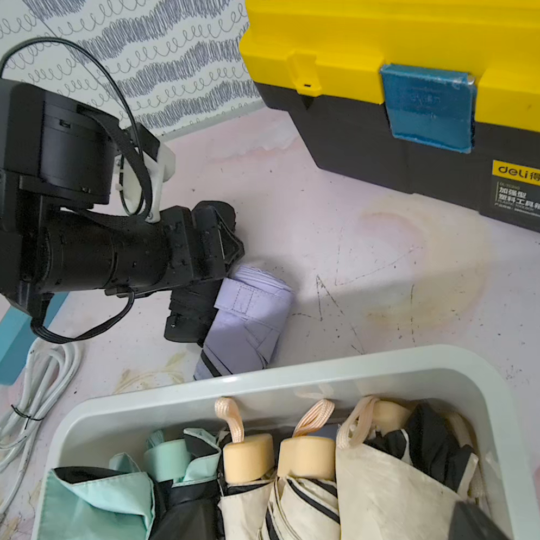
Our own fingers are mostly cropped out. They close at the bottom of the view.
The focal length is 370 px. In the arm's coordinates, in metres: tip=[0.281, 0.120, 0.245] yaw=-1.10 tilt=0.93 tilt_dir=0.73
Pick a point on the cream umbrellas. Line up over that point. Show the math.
Cream umbrellas: at (394, 507)
Going straight down, the gripper lands at: (391, 513)
Error right in the picture: about 0.001 m
Error up in the picture: about 0.003 m
Picture right, in the arm's axes = (cos(yaw), sin(yaw)) = (cos(-1.10), sin(-1.10)) = (0.454, -0.891)
Picture up, in the arm's axes = (-sin(yaw), cos(yaw)) = (0.891, 0.454)
Move = error right * picture right + error up * picture up = 0.001 * (0.454, -0.891) + 0.003 * (0.891, 0.454) = (0.003, 0.000) m
Goal = tip + move = (0.281, 0.120) + (0.003, 0.000) = (0.284, 0.120) m
Length of the move = sqrt(0.003^2 + 0.000^2) = 0.003 m
Already lined up (within 0.02 m)? 0.003 < 0.02, so yes
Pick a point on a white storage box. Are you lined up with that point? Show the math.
White storage box: at (313, 377)
Going straight down, the gripper lands at: (391, 513)
Error right in the picture: about -0.035 m
Error up in the picture: about 0.063 m
Picture right, in the arm's axes = (cos(yaw), sin(yaw)) = (cos(-1.10), sin(-1.10)) = (0.454, -0.891)
Picture up, in the arm's axes = (-sin(yaw), cos(yaw)) = (0.891, 0.454)
Move = error right * picture right + error up * picture up = -0.035 * (0.454, -0.891) + 0.063 * (0.891, 0.454) = (0.040, 0.060) m
Goal = tip + move = (0.281, 0.120) + (0.040, 0.060) = (0.321, 0.180) m
Length of the move = sqrt(0.040^2 + 0.060^2) = 0.072 m
Lined up (within 0.02 m)? 0.072 >= 0.02, so no
